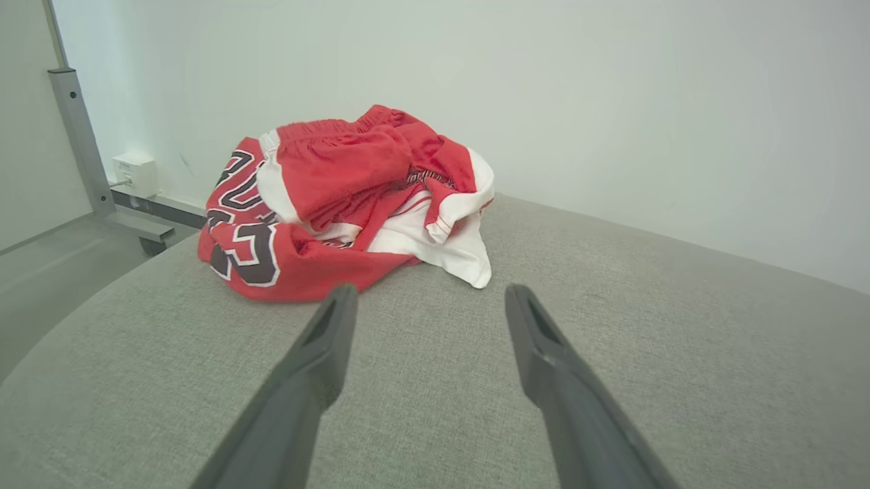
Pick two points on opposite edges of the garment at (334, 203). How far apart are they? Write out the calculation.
Actual size ≈ 22.7 cm
Edge pixels: (207, 213), (492, 191)
Apparent size = √((492 − 207)² + (213 − 191)²) = 286 px
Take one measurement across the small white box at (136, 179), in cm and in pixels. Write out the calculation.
Actual size ≈ 10.5 cm
Edge pixels: (132, 153), (139, 196)
Apparent size = √((139 − 132)² + (196 − 153)²) = 44 px
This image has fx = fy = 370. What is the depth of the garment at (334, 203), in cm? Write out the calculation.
Depth = focal length × actual size ÷ apparent size = 370 × 22.7 ÷ 286 = 29.4 cm
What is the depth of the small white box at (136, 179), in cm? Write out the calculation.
Depth = focal length × actual size ÷ apparent size = 370 × 10.5 ÷ 44 = 88.3 cm
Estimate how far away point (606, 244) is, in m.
0.404
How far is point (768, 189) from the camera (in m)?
0.590
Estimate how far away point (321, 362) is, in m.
0.078
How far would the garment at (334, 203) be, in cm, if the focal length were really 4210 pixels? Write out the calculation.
Depth = focal length × actual size ÷ apparent size = 4210 × 22.7 ÷ 286 = 334.2 cm
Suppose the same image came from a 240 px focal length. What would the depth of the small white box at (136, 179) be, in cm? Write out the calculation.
Depth = focal length × actual size ÷ apparent size = 240 × 10.5 ÷ 44 = 57.3 cm
